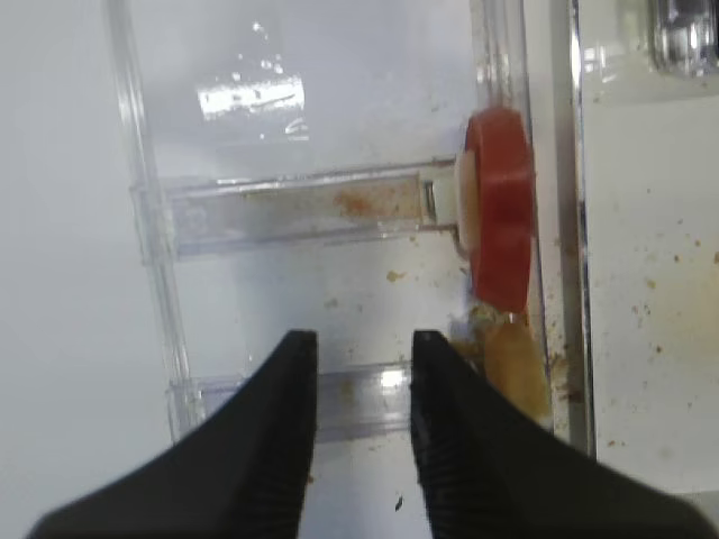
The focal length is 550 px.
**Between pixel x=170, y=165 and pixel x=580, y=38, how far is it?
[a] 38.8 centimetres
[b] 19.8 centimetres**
b

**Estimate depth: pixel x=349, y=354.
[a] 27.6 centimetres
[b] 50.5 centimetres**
a

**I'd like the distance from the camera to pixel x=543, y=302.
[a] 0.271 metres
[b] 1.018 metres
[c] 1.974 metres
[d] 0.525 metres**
a

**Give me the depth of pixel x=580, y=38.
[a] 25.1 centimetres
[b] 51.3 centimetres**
a

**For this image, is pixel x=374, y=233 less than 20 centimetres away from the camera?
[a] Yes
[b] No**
b

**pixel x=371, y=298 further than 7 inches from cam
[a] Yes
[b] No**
a

